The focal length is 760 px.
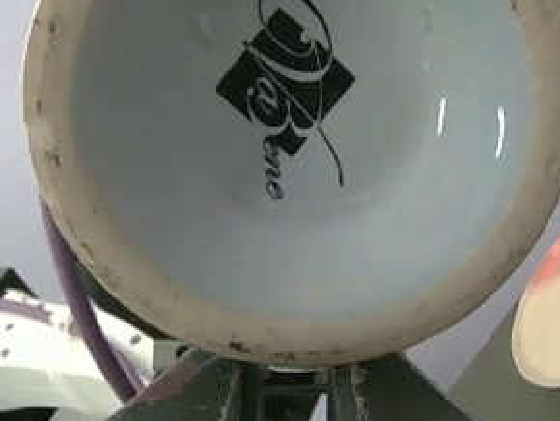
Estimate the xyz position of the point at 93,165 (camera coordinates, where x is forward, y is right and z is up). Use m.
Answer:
(0.091, -0.022, 0.005)

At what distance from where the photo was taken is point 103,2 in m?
0.087

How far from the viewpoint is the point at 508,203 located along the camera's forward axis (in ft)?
0.300

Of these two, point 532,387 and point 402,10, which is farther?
point 532,387

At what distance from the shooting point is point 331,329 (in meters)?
0.094

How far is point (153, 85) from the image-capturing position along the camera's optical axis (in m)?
0.093

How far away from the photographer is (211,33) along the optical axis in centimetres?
9.4

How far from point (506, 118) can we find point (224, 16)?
37 mm

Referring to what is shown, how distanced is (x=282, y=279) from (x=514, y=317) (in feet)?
2.377

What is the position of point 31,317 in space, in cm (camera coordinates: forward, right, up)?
(47.6, -15.2, -6.6)

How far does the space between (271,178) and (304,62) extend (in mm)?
15

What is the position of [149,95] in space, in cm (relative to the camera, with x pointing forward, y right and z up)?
(9.3, -1.6, 1.4)

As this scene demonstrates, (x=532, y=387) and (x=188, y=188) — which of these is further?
(x=532, y=387)

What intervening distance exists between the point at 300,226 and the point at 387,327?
1.7 cm

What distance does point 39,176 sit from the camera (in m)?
0.091

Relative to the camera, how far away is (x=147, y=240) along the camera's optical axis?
3.68 inches

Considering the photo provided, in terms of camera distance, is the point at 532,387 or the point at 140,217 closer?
the point at 140,217

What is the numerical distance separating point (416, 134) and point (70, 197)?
4.4cm

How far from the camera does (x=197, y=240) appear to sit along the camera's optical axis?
0.314 feet

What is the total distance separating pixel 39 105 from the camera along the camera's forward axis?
88 mm

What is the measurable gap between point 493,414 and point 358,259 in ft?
2.178
